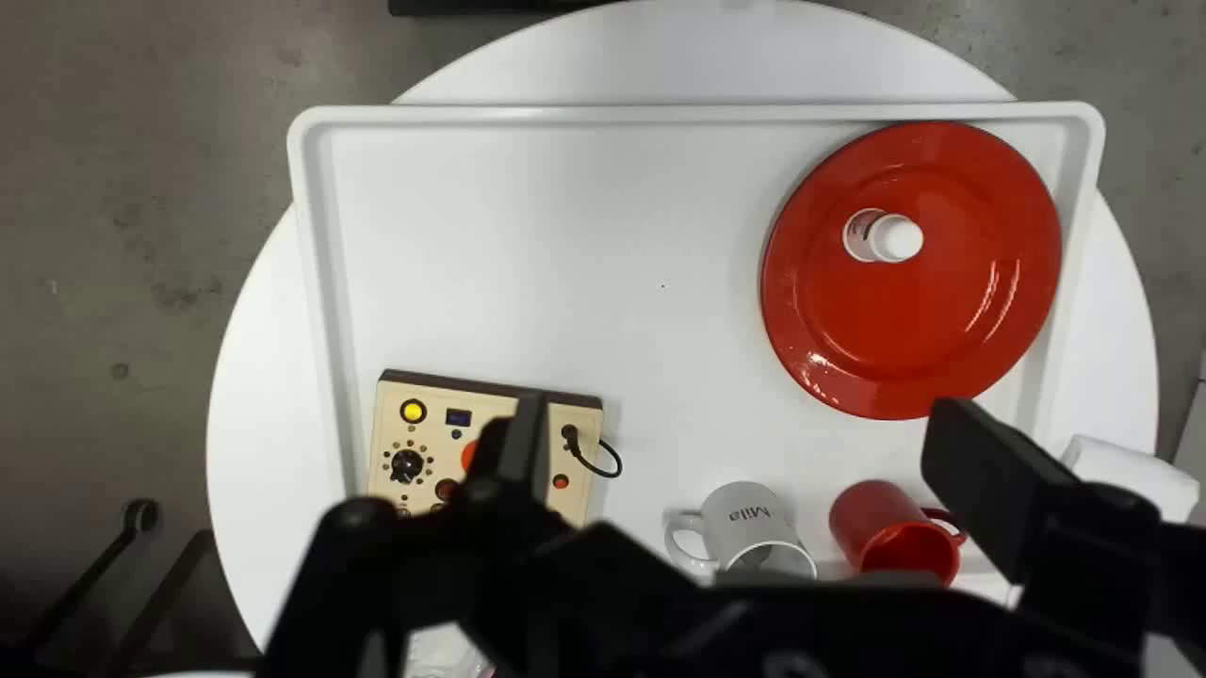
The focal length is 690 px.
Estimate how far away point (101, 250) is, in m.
1.330
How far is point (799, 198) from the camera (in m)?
0.573
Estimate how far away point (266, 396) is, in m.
0.618
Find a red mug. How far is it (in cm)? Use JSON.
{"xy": [889, 535], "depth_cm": 65.0}
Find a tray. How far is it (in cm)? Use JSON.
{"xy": [533, 238], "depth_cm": 58.8}
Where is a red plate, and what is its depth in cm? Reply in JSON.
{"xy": [898, 335], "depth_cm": 62.0}
